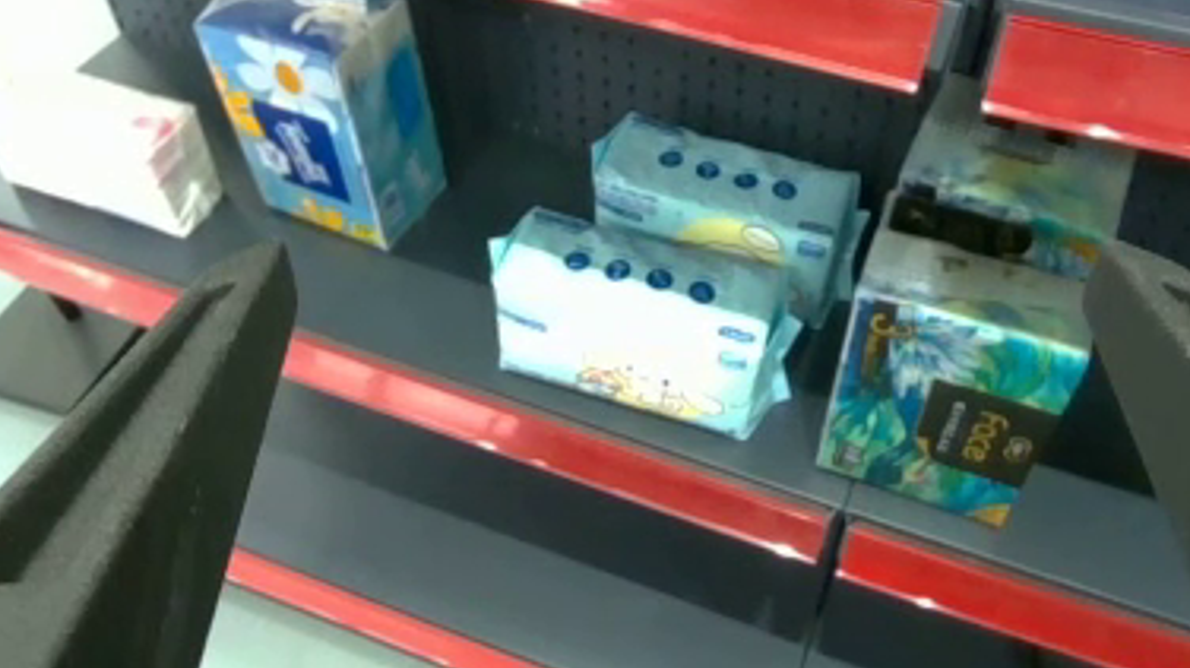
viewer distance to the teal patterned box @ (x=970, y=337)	58 centimeters.
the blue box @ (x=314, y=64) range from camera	73 centimeters.
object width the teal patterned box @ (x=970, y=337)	13 centimeters.
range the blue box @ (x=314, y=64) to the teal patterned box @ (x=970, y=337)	48 centimeters.
